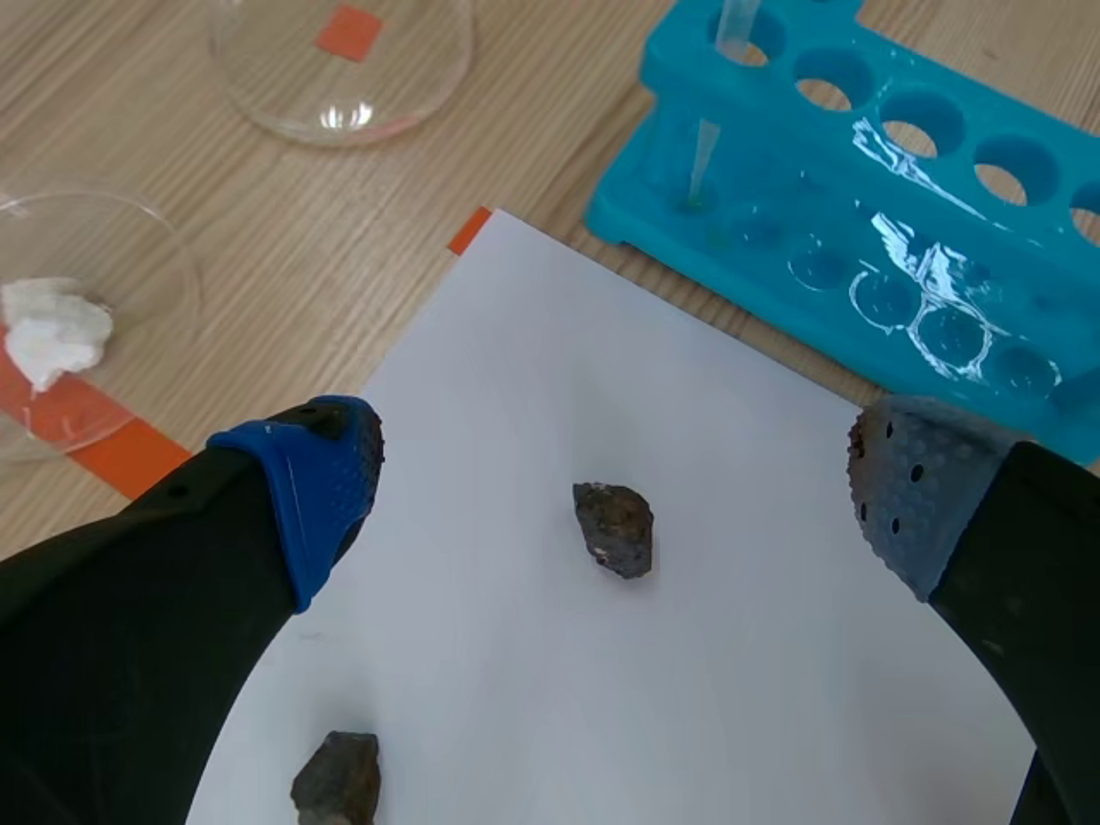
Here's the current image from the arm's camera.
Find the distance between the paper and the camera. (in mm)
Answer:
180 millimetres
Find the distance between the dark brown mineral at pixel (612, 514) and the camera. (in mm)
Answer:
173 millimetres
Give the 3D distance separating the paper at pixel (758, 683) and the dark brown mineral at pixel (612, 514). (in mm)
Answer:
61 millimetres
What's the dark brown mineral at pixel (612, 514)'s width, in mm?
Answer:
18 millimetres
